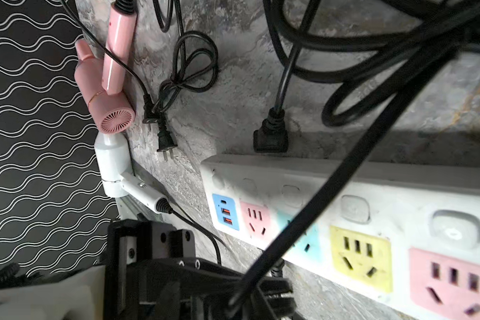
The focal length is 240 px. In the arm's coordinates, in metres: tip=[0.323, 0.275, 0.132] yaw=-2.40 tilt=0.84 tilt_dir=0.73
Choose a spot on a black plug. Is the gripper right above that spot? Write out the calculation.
Black plug: at (270, 137)
Spot straight below the gripper: (213, 297)
Gap right in the image: about -0.059 m, ignoring height (the point only appears right of the landing spot because of the viewpoint)
Gap up in the image: about 0.019 m
Image right, in the arm's axes = (cos(yaw), sin(yaw)) = (cos(-2.40), sin(-2.40)) = (-0.737, -0.675)
Image up, in the arm's axes = (-sin(yaw), cos(yaw)) = (0.675, -0.737)
Move = gap right * image right + gap up * image up = -0.059 * (-0.737, -0.675) + 0.019 * (0.675, -0.737) = (0.056, 0.026) m
New position = tip + move = (0.323, 0.275) + (0.056, 0.026) = (0.379, 0.301) m
Length of the move = sqrt(0.056^2 + 0.026^2) = 0.062 m
Lined up (within 0.02 m)? 0.062 >= 0.02, so no
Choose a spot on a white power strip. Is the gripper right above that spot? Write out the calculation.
White power strip: at (461, 225)
Spot straight below the gripper: (213, 297)
Gap right in the image: about 0.058 m
Gap up in the image: about 0.019 m
Image right, in the arm's axes = (cos(yaw), sin(yaw)) = (cos(-2.40), sin(-2.40)) = (-0.737, -0.675)
Image up, in the arm's axes = (-sin(yaw), cos(yaw)) = (0.675, -0.737)
Move = gap right * image right + gap up * image up = 0.058 * (-0.737, -0.675) + 0.019 * (0.675, -0.737) = (-0.030, -0.053) m
New position = tip + move = (0.323, 0.275) + (-0.030, -0.053) = (0.293, 0.222) m
Length of the move = sqrt((-0.030)^2 + (-0.053)^2) = 0.061 m
Lined up (within 0.02 m)? 0.061 >= 0.02, so no
